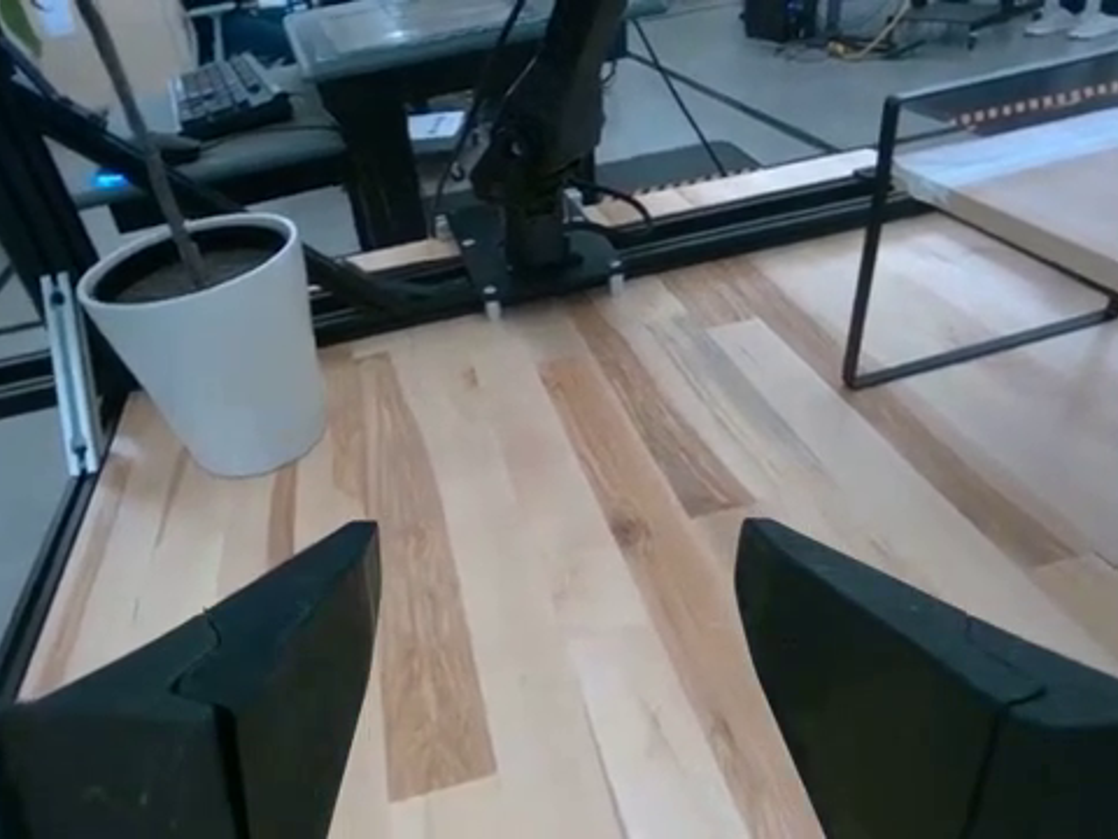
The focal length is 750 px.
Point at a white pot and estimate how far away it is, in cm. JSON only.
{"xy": [215, 346], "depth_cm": 44.2}
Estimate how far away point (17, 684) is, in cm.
39.2
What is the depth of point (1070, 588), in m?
0.344
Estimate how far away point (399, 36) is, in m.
0.958
